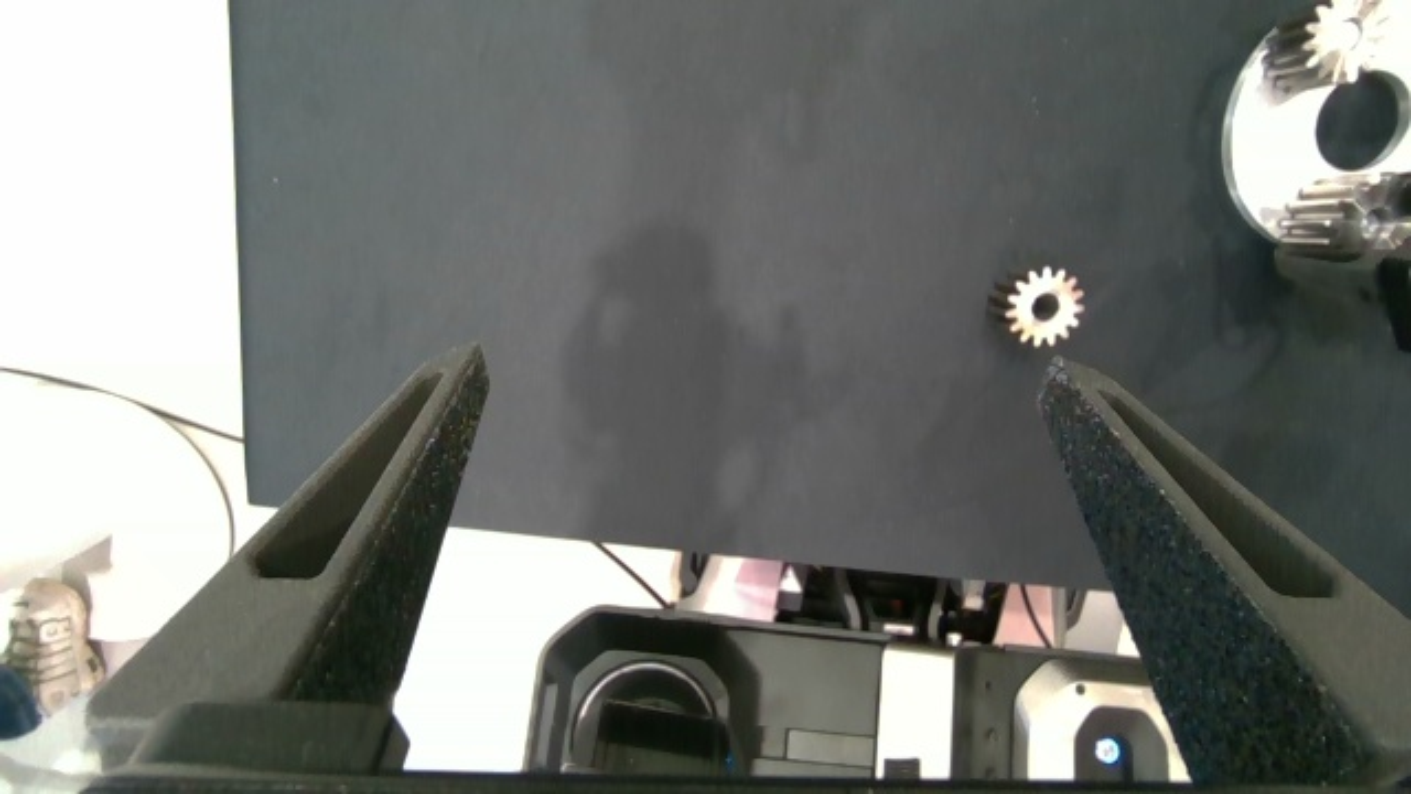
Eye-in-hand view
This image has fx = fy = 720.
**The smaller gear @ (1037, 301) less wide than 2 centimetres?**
No

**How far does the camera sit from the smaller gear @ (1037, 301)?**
About 390 millimetres

